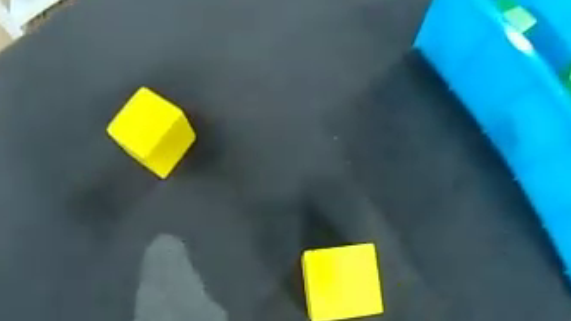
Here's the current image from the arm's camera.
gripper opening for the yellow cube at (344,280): 31 millimeters
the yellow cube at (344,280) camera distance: 148 millimeters
